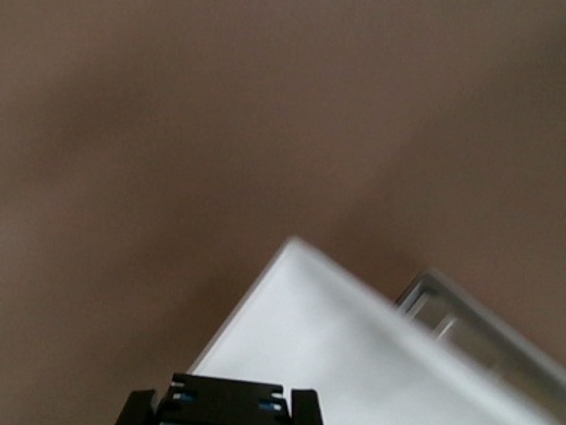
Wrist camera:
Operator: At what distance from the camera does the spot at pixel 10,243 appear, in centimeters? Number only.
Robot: 45.1
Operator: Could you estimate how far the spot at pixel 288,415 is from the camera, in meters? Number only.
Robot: 0.149
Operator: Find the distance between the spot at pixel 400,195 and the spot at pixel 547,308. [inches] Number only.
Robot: 6.7
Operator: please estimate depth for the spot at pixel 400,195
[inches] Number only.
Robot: 18.4
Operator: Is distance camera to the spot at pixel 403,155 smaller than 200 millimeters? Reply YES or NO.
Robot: NO
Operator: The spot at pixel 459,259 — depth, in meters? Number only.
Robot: 0.484
